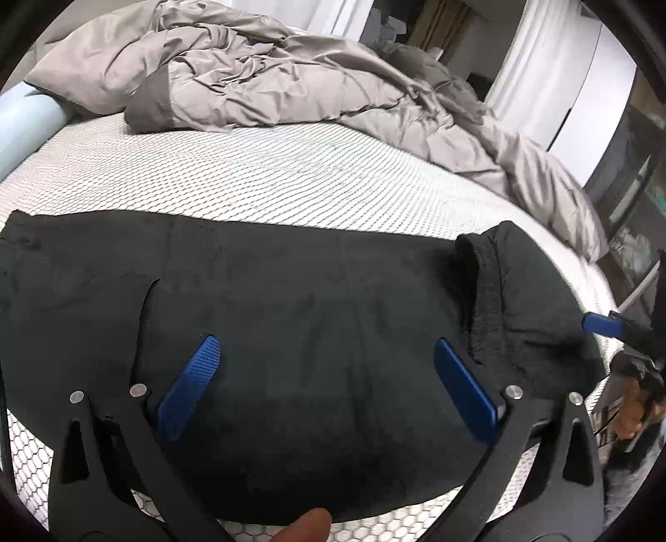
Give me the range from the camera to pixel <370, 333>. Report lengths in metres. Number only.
0.202
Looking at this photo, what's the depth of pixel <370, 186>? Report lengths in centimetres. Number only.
41.5
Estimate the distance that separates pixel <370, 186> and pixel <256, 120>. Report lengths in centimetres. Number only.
32.5
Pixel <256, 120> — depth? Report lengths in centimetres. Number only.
51.5
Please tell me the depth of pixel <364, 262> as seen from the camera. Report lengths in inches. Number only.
10.2
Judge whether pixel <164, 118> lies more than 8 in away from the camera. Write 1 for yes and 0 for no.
1
